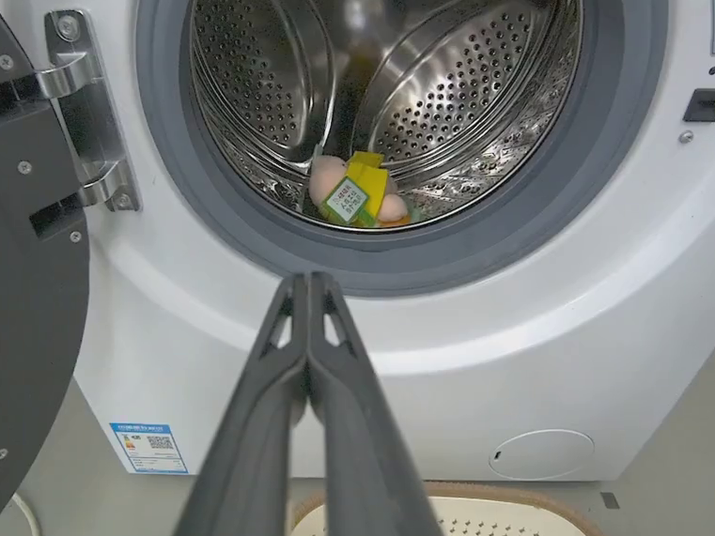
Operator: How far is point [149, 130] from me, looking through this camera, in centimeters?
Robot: about 31.1 cm
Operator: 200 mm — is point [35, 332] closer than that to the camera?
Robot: nope
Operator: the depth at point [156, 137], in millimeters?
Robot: about 312 mm
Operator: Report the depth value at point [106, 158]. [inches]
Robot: about 12.3 in
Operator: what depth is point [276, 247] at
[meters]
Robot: about 0.377 m
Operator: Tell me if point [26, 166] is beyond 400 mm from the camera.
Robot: nope
